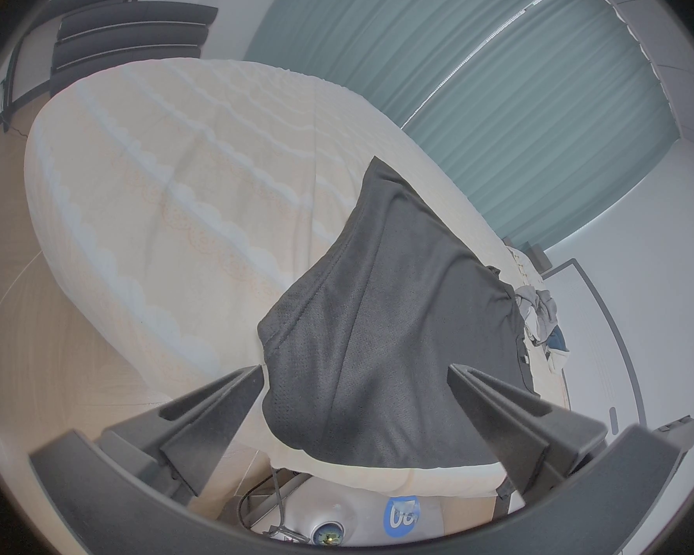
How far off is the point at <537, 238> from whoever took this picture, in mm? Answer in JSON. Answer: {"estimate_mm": 1443}
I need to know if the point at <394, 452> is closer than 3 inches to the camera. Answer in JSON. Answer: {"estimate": false}
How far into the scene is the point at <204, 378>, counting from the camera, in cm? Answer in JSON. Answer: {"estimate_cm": 9.9}
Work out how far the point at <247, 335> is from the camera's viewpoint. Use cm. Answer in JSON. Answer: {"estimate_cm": 11.8}
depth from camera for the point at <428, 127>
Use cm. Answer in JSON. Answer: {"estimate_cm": 122.3}
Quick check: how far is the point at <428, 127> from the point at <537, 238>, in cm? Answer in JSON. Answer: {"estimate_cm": 144.4}
